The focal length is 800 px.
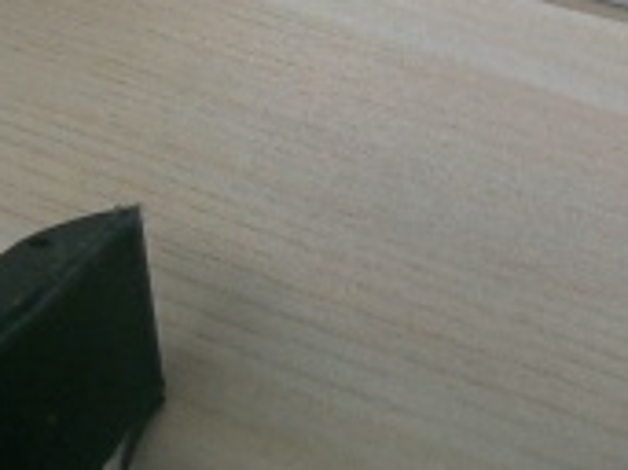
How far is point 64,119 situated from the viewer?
12.1cm

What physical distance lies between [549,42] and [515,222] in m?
0.030

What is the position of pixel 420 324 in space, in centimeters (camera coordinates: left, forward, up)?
(-1.3, 9.9, -1.1)

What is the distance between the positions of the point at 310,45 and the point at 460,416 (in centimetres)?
5.8

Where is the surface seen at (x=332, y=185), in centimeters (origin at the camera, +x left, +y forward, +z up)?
(-0.3, 11.0, 0.7)

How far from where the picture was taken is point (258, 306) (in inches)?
4.11

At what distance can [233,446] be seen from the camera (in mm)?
98

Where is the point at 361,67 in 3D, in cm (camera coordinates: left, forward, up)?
(-0.7, 11.7, 2.4)

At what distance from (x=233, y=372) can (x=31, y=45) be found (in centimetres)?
6.2

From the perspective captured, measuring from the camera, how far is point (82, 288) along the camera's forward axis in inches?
2.86

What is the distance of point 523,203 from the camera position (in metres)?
0.103

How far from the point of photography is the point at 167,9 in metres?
0.127

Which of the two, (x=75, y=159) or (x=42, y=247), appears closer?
(x=42, y=247)

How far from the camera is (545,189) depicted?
104mm

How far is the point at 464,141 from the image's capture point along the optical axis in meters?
0.109

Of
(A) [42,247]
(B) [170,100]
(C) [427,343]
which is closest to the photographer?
(A) [42,247]

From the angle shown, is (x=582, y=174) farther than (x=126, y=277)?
Yes

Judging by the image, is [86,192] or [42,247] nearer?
[42,247]

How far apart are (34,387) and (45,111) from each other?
0.212ft

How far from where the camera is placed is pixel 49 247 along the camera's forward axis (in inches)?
2.98

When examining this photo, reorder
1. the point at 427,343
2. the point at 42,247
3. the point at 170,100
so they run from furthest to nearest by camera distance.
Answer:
the point at 170,100
the point at 427,343
the point at 42,247

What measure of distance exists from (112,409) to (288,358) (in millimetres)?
27

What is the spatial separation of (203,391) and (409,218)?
33mm
